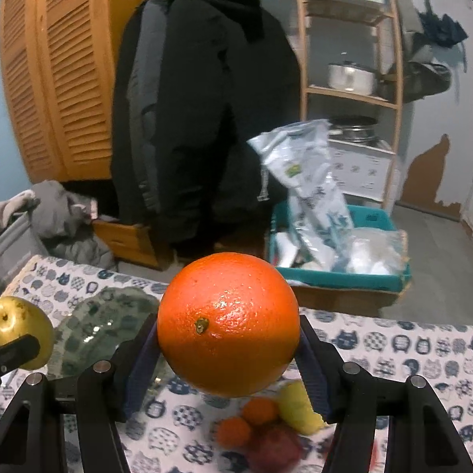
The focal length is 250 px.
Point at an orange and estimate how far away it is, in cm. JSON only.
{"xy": [229, 311], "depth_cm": 8.8}
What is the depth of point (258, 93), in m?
0.488
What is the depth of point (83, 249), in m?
0.901
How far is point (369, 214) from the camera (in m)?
0.641
